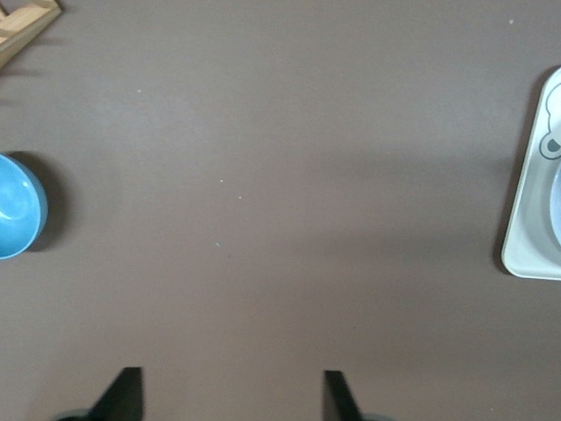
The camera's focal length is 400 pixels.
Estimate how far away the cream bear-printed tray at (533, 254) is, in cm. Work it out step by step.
Real size ≈ 24.0 cm
Edges: (542, 92), (542, 278)
Apparent size = 278 - 92 = 186 px
Depth = focal length · real size / apparent size = 400 · 24.0 / 186 = 51.6 cm
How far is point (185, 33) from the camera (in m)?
0.473
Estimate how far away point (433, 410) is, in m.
0.593
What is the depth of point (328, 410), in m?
0.152
